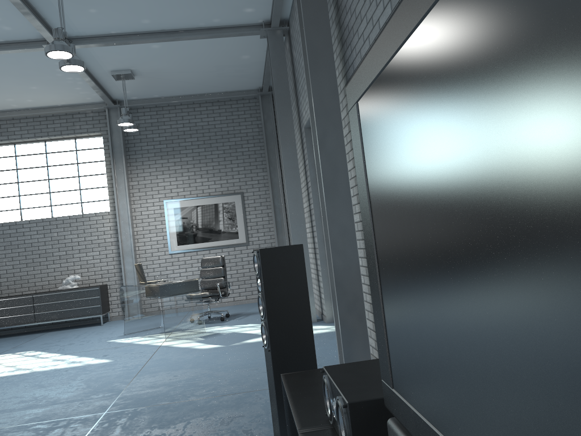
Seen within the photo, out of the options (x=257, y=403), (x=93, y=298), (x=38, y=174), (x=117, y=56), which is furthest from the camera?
(x=38, y=174)

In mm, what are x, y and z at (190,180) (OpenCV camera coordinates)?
(-1894, -703, 9515)

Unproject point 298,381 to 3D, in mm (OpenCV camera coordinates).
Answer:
(33, 664, 2049)

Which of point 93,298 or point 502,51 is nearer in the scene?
point 502,51

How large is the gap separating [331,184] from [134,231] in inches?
255

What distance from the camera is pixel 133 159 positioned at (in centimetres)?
944

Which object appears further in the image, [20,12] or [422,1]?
[20,12]

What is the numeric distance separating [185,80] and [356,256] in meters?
5.97

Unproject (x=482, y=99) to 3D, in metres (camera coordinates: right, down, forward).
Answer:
(0.21, -0.13, 0.56)

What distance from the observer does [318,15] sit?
3.81 meters

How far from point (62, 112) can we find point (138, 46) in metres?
3.02

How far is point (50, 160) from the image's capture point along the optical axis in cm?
949

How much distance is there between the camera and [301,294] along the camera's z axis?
266cm

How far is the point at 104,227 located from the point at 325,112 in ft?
22.1

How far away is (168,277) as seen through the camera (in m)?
9.37

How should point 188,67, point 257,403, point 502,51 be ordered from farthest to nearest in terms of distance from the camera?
point 188,67
point 257,403
point 502,51

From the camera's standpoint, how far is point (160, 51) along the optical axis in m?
7.25

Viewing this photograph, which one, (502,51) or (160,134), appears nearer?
(502,51)

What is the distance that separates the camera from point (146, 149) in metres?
9.47

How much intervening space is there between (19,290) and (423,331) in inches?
386

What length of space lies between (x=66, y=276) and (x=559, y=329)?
9.81m

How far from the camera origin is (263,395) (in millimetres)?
3575

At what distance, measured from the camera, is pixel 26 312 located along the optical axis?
8609 mm
